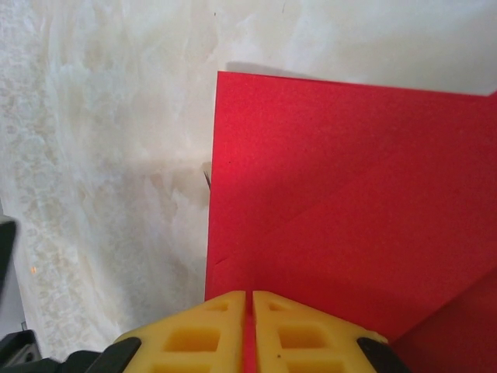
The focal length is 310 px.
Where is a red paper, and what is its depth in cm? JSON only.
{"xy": [354, 192], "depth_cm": 6.4}
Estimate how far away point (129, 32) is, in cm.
11.9
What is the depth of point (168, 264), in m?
0.130
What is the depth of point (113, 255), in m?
0.170
